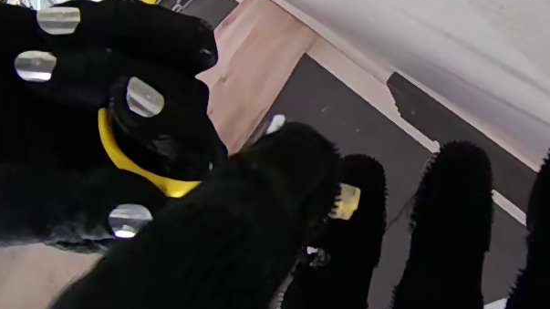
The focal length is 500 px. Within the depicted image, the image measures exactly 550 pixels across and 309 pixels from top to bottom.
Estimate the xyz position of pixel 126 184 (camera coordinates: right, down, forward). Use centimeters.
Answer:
(-4.4, 0.9, 16.4)

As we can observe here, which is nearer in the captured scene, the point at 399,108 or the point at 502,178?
the point at 502,178

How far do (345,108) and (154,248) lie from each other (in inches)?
27.55

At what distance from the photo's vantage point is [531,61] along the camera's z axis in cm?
27.0

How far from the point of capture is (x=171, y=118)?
0.180 m

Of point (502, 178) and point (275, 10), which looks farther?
point (275, 10)

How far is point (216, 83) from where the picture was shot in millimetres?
912

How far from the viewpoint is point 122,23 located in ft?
0.632

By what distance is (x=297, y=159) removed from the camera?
0.084 meters

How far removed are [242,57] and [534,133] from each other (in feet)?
1.878

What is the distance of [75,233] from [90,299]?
0.107 metres

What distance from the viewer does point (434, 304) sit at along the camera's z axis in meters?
0.116

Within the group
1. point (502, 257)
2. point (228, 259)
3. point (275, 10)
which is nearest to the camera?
point (228, 259)

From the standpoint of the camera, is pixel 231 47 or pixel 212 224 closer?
pixel 212 224

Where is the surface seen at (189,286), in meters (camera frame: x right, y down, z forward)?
(-0.010, 0.017, 0.065)

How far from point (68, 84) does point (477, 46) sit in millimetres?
241

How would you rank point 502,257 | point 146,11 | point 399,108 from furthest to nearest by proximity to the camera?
point 399,108, point 502,257, point 146,11

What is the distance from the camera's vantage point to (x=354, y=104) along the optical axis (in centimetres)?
74.5

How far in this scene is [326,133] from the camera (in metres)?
0.758

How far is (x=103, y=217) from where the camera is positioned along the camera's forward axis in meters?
0.159

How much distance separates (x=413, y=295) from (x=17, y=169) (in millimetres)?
128

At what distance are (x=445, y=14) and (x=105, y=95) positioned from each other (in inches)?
8.24

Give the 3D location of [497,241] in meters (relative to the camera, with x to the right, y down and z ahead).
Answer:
(0.270, 0.105, 0.564)
